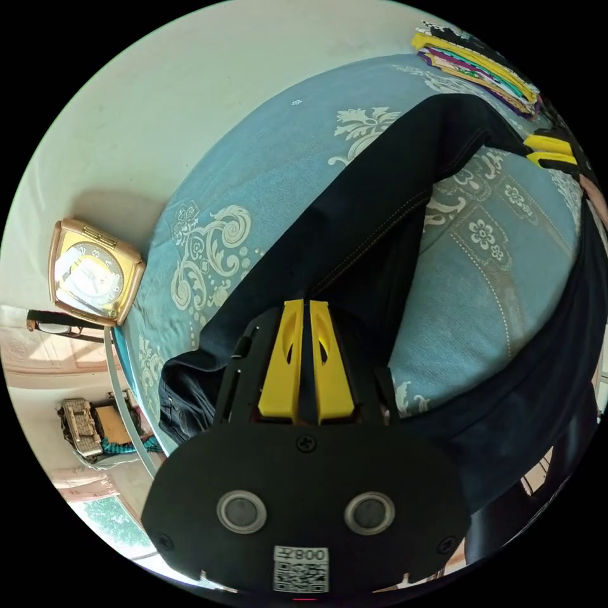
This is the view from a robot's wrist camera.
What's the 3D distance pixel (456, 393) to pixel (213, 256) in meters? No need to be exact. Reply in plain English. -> I'd say 0.49 m.
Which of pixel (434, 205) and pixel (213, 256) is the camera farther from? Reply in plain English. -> Farther: pixel (213, 256)
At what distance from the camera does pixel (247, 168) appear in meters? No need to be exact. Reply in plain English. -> Pixel (247, 168) sits about 0.32 m away.
